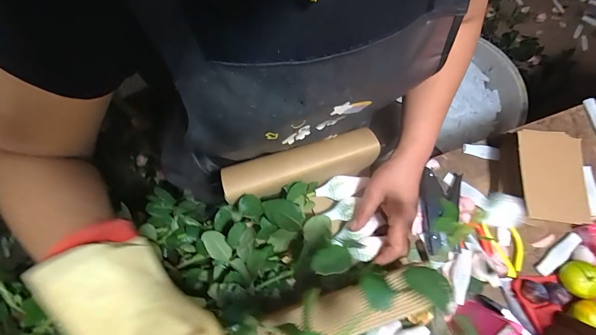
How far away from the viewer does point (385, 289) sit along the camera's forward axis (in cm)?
23.0

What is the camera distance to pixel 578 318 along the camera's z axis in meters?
0.47

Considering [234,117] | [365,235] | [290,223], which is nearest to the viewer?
[234,117]

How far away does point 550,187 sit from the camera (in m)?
0.54

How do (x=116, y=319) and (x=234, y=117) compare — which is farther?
(x=234, y=117)

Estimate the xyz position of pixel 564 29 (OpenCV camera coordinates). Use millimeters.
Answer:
(1528, -790, 1765)

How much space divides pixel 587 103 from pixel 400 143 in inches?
19.63

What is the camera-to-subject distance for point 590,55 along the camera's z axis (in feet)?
5.62

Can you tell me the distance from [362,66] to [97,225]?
0.865 ft

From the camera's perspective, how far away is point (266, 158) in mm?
420

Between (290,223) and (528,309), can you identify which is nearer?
(290,223)

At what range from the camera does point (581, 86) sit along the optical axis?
1.62 m

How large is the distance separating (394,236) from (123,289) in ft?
1.00

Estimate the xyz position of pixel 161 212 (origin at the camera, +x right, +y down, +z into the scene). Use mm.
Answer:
(-205, 67, 462)

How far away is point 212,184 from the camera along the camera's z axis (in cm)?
54.0

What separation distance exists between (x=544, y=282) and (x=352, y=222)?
36.3cm

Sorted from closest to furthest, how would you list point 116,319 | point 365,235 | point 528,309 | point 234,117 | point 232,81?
point 116,319
point 232,81
point 234,117
point 365,235
point 528,309

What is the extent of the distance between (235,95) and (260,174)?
151 mm

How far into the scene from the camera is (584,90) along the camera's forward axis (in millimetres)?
1618

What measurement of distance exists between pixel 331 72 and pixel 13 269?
1.77 metres

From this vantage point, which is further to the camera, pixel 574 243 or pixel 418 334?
pixel 574 243

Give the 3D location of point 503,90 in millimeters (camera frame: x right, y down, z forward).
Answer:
(801, -299, 1200)

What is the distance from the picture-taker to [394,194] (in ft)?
1.33
